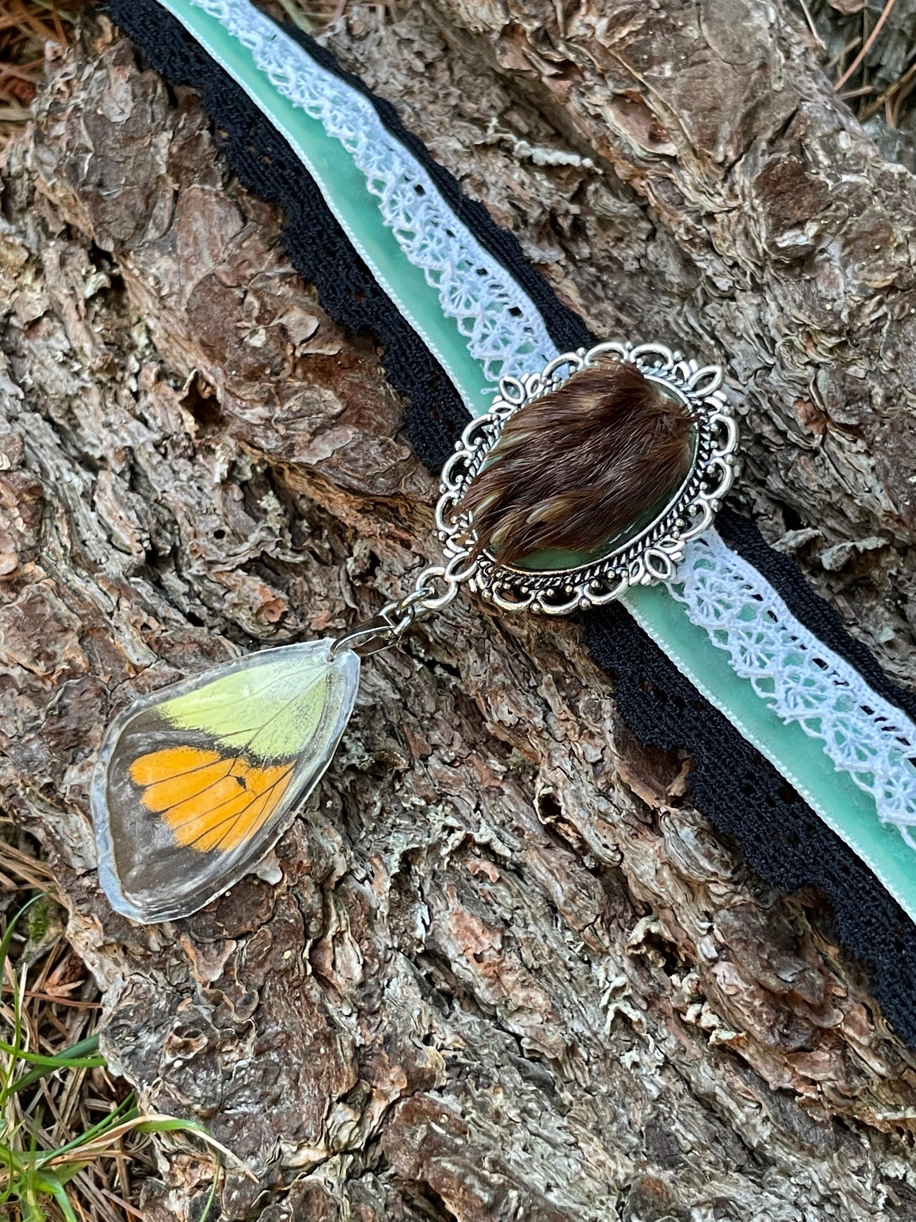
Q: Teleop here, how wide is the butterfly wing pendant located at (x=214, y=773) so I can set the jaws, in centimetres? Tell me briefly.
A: About 2.8 cm, judging by the image.
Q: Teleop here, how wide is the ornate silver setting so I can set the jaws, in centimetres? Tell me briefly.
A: About 4.5 cm, judging by the image.
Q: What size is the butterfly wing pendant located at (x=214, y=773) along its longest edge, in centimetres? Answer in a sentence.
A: That's around 4.8 cm.
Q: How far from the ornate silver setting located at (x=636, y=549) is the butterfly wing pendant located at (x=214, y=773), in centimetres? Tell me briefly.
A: Around 6.7 cm, point to point.
